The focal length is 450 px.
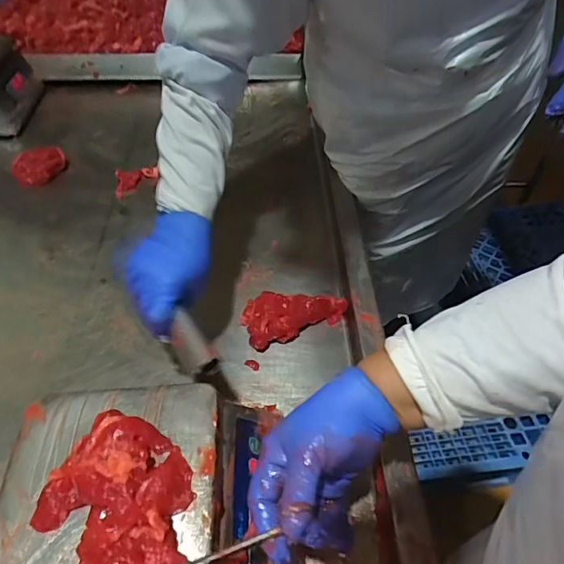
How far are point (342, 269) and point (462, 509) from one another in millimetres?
874

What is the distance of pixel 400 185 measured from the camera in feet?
2.386

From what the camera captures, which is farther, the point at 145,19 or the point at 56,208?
the point at 145,19

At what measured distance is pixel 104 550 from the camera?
0.342 meters

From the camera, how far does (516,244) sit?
4.851ft

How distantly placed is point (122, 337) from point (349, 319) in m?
0.328

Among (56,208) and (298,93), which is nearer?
(56,208)

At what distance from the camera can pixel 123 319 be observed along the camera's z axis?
673 millimetres

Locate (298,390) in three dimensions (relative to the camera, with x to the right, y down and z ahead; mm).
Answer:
(20, 138, 575)

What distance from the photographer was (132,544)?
13.98 inches

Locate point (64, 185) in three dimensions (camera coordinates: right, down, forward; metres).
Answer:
(-0.427, -0.190, 0.892)

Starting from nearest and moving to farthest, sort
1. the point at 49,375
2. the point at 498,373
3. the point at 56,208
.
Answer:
the point at 498,373 → the point at 49,375 → the point at 56,208

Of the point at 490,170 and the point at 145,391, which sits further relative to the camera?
the point at 490,170

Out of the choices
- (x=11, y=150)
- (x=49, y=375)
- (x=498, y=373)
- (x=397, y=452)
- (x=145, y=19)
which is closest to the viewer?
(x=498, y=373)

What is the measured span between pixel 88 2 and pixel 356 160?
1.110m

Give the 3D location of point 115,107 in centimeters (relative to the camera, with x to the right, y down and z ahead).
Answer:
(-38.5, -40.4, 105.4)

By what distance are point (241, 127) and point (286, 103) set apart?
13.3cm

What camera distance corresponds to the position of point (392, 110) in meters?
0.619

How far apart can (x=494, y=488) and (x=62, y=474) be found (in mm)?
1176

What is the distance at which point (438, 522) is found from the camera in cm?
114.2

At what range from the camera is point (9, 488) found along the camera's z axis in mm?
398

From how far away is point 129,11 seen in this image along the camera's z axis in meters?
1.301

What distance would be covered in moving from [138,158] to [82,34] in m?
0.595
